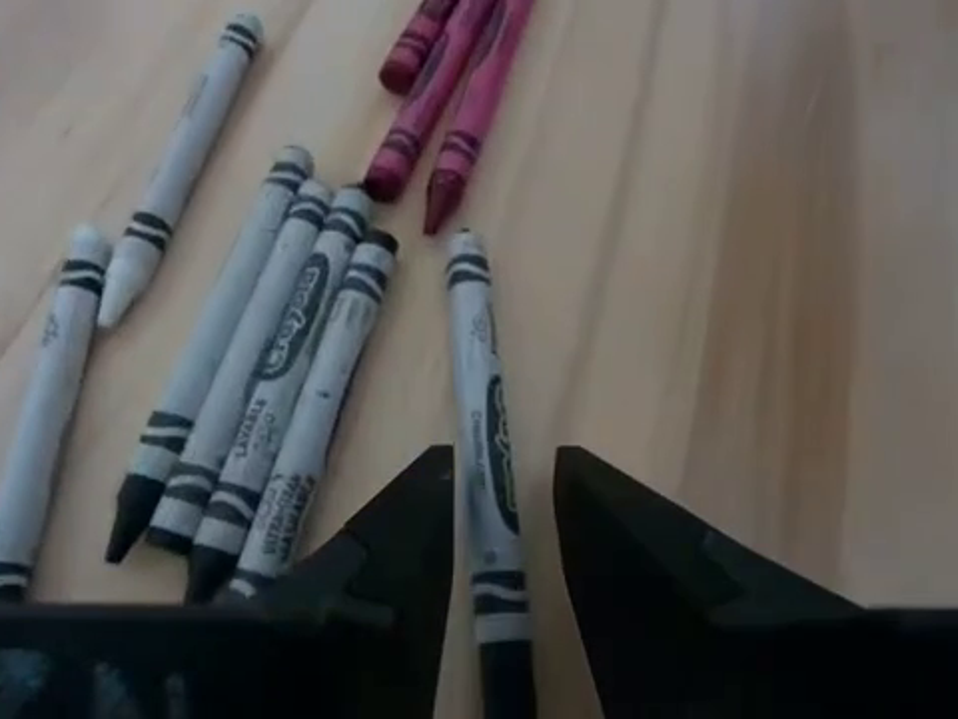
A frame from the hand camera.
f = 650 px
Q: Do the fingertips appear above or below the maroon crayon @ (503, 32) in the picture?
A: below
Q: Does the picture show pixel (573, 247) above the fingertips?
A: yep
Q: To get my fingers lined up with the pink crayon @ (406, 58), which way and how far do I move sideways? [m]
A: left: 0.023 m
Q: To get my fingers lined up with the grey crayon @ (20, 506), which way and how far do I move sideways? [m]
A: left: 0.085 m
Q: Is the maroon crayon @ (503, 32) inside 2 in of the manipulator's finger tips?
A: nope
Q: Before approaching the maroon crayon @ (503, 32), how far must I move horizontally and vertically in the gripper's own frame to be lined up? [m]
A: right: 0.001 m, then up: 0.079 m
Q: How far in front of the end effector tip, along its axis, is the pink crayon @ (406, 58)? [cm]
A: about 7.3 cm
